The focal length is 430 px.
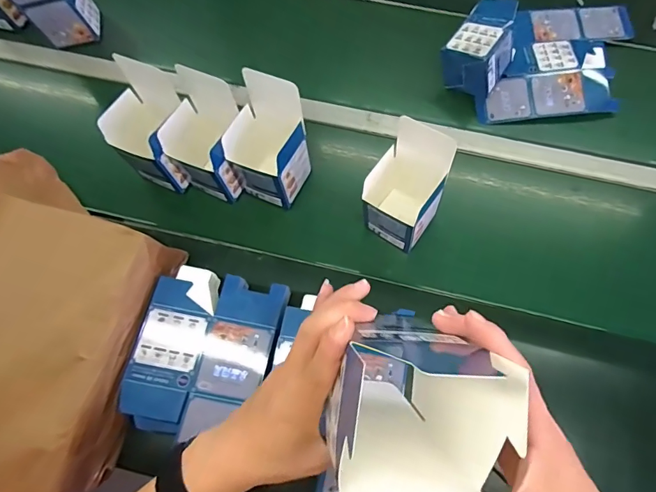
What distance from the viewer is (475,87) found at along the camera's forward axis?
675 millimetres

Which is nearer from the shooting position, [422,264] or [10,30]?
[422,264]

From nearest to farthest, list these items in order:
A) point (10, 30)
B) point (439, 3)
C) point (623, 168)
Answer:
point (623, 168) → point (10, 30) → point (439, 3)

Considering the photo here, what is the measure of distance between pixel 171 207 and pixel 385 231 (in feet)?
1.462

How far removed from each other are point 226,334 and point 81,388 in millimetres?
158

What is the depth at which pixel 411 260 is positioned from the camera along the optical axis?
28.63 inches

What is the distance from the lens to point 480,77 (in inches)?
25.70

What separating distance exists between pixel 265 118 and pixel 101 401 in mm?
425

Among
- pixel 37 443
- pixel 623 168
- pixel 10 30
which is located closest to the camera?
pixel 37 443

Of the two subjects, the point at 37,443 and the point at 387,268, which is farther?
the point at 387,268

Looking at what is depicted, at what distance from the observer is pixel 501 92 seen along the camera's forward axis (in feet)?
2.253

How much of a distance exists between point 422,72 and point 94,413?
3.030ft

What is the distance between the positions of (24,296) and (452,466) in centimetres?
51.5

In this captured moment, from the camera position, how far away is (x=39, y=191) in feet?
2.158

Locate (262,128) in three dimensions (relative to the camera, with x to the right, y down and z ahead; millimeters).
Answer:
(-96, -182, 676)

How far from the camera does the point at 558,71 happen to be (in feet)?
2.204

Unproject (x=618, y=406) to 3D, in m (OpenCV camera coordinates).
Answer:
(0.383, 0.211, 0.522)

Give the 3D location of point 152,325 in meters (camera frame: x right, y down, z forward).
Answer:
(-0.209, 0.096, 0.552)

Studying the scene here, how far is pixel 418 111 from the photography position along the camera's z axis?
3.444ft

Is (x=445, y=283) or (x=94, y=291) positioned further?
(x=445, y=283)

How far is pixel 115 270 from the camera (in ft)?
1.758

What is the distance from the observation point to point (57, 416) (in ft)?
1.629

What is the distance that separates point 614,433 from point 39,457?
0.674 m
